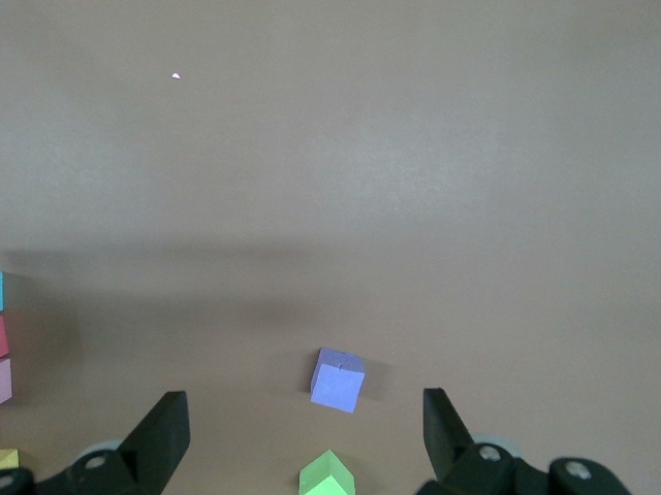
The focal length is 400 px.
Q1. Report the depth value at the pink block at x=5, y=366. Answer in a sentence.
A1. Seen from the camera, the pink block at x=5, y=366 lies at a depth of 594 millimeters.

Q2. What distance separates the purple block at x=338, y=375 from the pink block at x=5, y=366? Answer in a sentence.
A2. Taking depth into account, the purple block at x=338, y=375 and the pink block at x=5, y=366 are 500 millimeters apart.

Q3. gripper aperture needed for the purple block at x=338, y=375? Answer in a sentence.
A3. To fit around the purple block at x=338, y=375, the fingers should spread 65 millimeters.

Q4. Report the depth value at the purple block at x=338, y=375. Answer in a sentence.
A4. In this image, the depth of the purple block at x=338, y=375 is roughly 542 millimeters.

